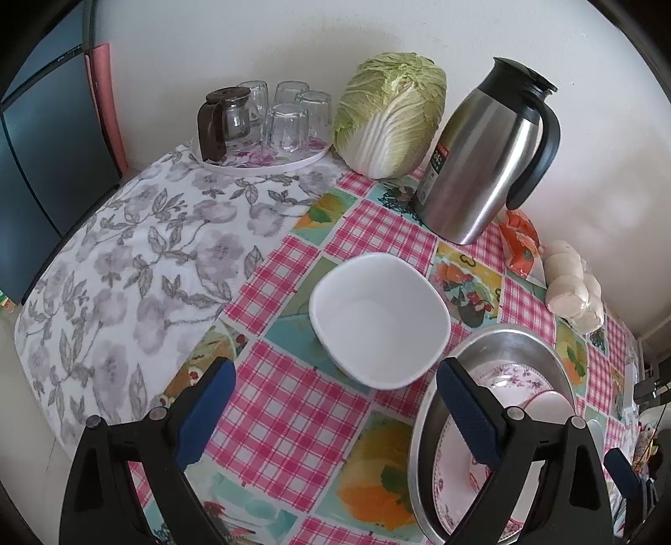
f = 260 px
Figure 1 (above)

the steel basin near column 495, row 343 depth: 21 cm
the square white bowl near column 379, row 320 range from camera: 26 cm
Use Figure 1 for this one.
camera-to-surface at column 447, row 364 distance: 10 cm
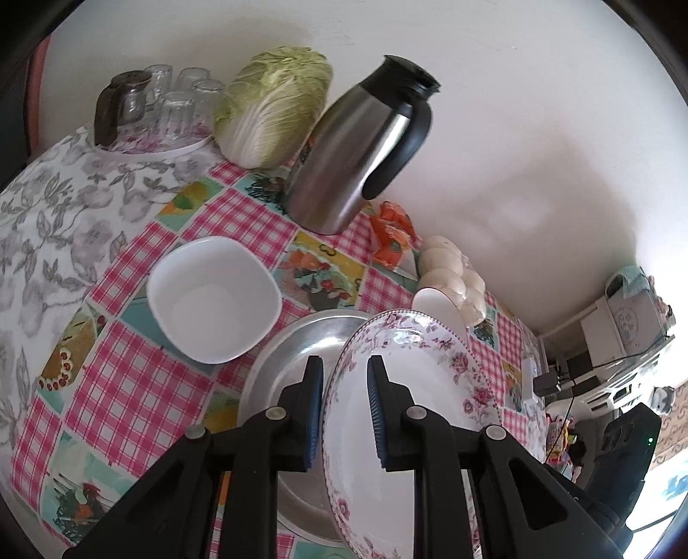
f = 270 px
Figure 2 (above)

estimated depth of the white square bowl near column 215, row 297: 26 cm
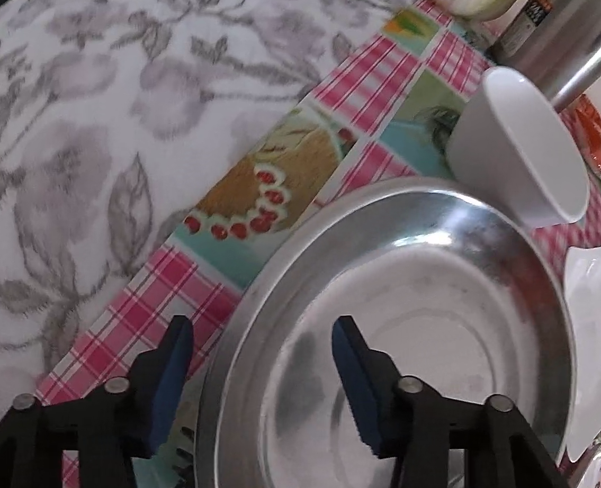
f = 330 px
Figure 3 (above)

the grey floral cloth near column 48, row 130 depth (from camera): 14 cm
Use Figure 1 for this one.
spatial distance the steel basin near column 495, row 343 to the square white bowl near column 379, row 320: 12 cm
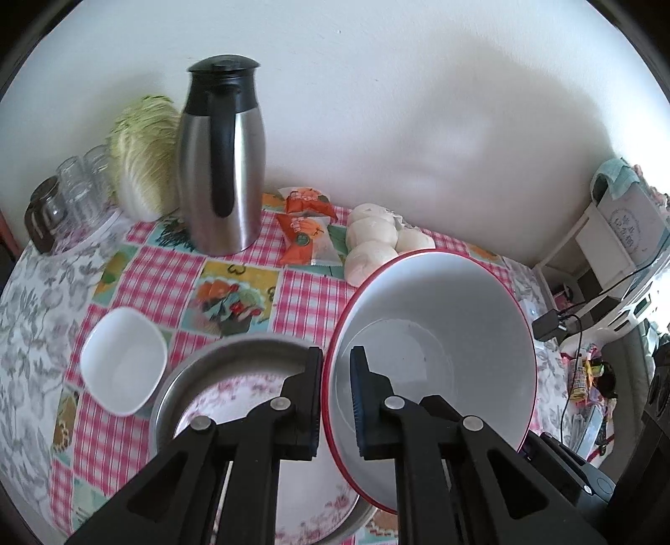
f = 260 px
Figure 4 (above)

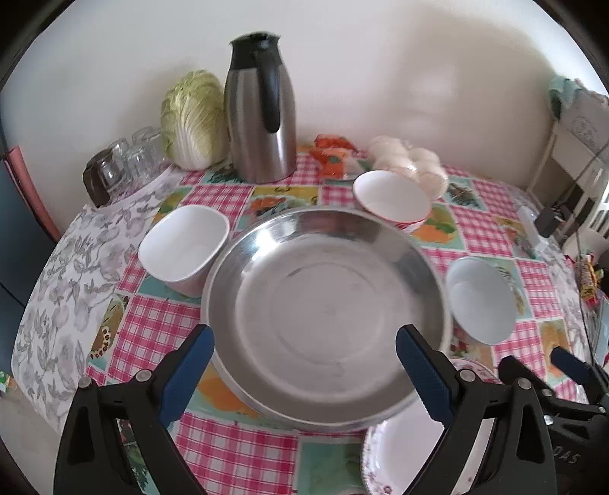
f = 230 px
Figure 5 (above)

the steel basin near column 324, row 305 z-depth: 23 cm
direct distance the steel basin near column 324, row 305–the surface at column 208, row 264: 13 cm
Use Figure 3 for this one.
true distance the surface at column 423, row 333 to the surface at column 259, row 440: 10 cm
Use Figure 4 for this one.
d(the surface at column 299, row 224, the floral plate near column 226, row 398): 26 cm
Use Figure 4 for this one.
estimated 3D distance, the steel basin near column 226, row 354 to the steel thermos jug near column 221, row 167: 18 cm
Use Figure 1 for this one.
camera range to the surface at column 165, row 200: 31 cm
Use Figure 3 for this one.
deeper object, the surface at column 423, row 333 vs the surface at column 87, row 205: the surface at column 423, row 333
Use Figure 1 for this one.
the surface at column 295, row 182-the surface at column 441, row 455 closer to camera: the surface at column 441, row 455
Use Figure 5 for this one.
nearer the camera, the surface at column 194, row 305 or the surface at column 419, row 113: the surface at column 194, row 305
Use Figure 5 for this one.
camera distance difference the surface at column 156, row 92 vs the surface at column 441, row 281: 19 cm
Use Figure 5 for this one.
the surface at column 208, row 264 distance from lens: 23 cm
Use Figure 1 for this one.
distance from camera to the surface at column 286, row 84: 39 cm
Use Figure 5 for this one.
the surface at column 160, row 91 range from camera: 40 cm
